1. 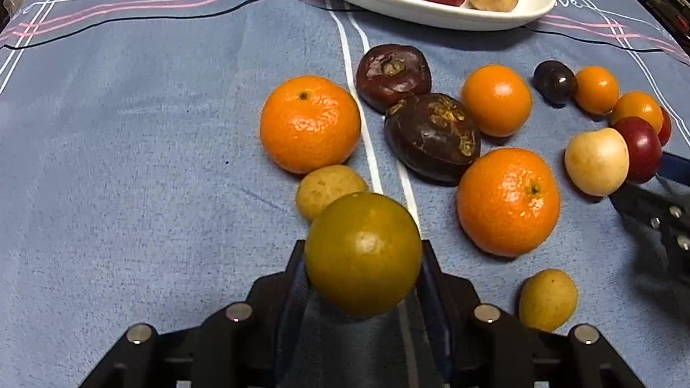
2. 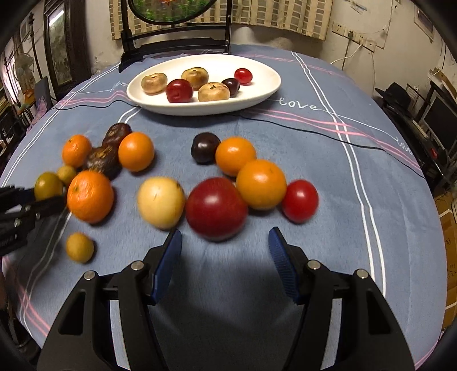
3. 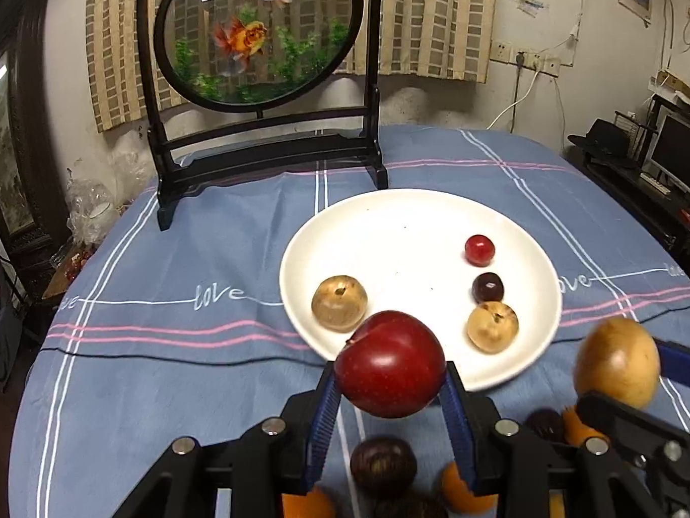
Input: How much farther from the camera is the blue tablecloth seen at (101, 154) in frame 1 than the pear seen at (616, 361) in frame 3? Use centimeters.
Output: 5.3cm
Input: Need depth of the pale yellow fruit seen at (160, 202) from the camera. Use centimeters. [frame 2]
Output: Approx. 10.9cm
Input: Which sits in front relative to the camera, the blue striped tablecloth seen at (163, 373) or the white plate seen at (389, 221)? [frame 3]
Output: The blue striped tablecloth
